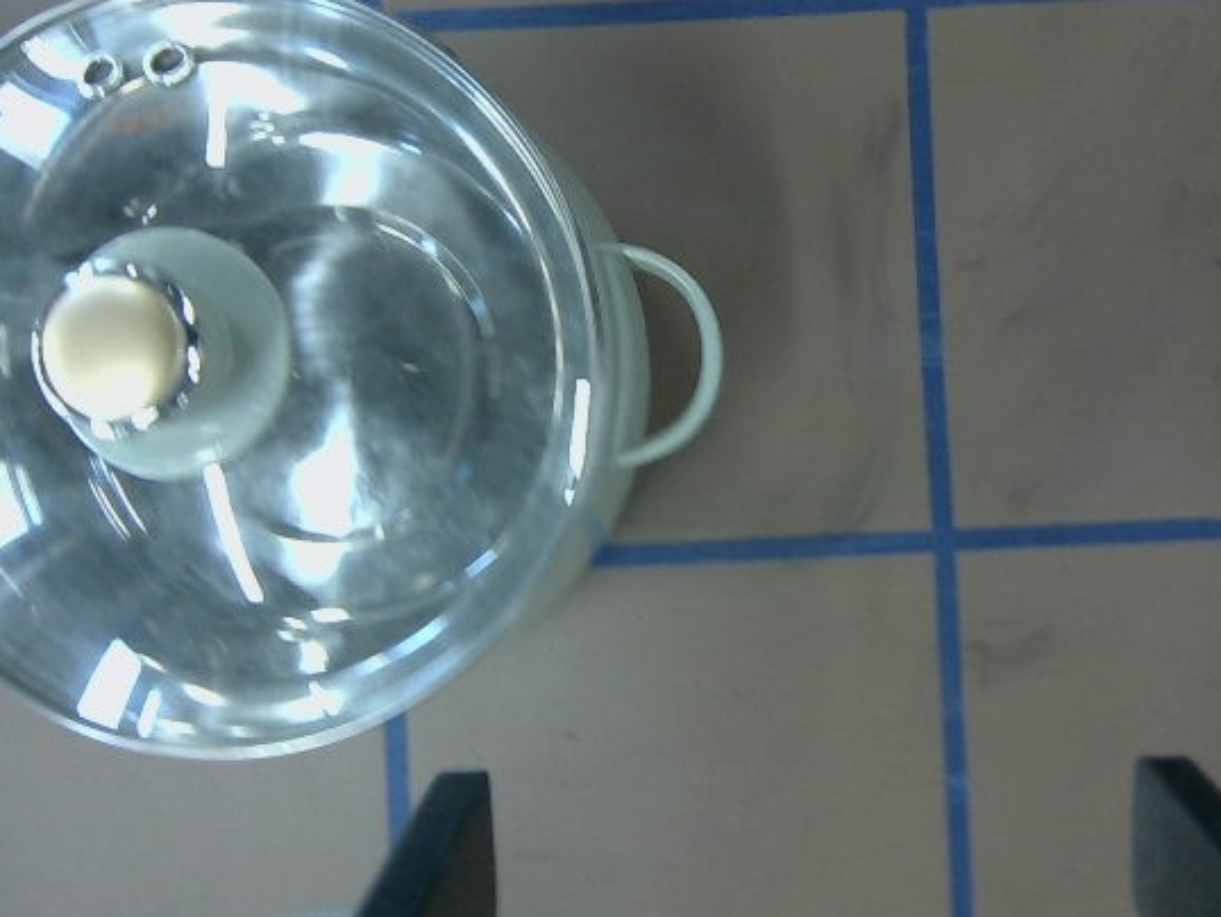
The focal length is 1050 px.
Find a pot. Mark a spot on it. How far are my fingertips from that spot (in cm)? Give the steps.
Where the fingertips would meet: at (806, 784), depth: about 16.0 cm
Pot: at (325, 380), depth: about 38.7 cm
Forward = object depth - fingertip depth = 38.7 - 16.0 = 22.7 cm
Right of the fingertips: about -16.2 cm
Down from the fingertips: about -6.4 cm
Total distance = sqrt(forward^2 + right^2 + down^2) = sqrt(22.7^2 + (-16.2)^2 + (-6.4)^2) = 28.6 cm
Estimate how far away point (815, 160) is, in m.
0.462
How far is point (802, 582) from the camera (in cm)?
46.0
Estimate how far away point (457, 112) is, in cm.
33.3
